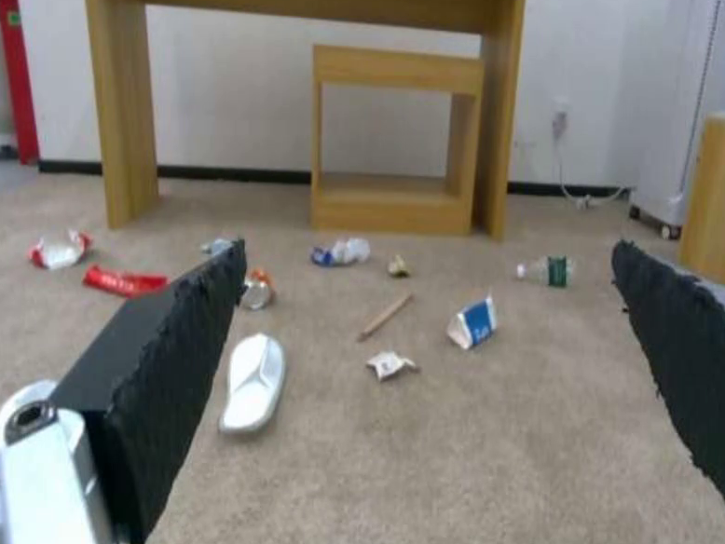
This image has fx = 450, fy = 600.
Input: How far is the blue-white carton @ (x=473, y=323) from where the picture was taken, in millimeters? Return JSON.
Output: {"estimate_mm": 1020}
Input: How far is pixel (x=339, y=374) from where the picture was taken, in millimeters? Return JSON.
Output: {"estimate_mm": 909}
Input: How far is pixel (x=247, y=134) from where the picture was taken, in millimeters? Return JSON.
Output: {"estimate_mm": 2097}
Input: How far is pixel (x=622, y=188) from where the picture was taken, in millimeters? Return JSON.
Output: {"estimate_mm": 2251}
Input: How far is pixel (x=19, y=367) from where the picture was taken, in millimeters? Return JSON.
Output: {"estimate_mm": 895}
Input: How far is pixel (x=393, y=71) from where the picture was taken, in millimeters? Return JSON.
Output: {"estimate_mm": 1497}
